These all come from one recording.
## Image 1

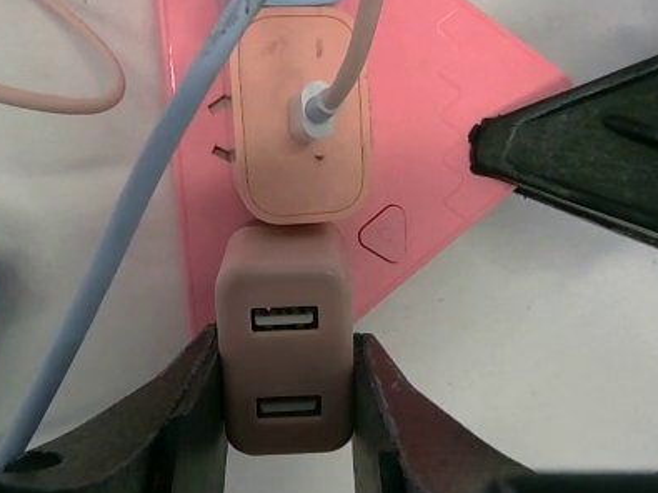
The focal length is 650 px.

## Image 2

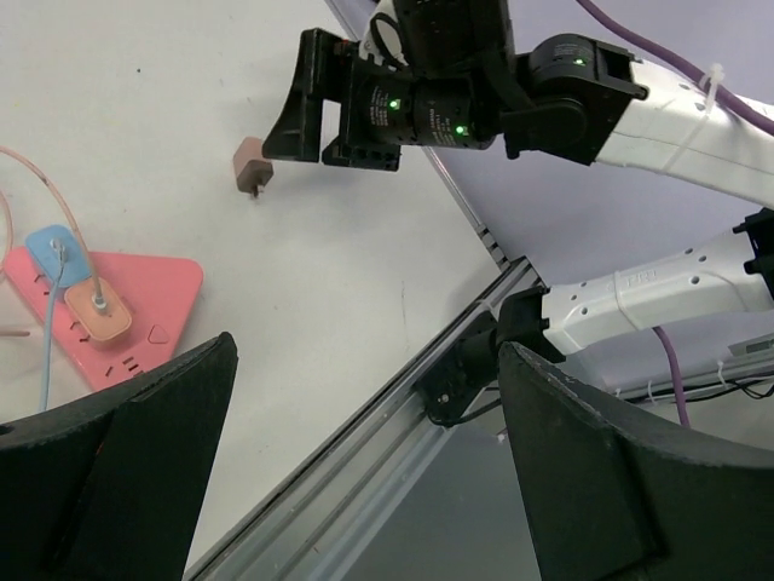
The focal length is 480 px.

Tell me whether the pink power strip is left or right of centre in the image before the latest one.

Right.

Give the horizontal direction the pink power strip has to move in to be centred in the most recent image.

Right.

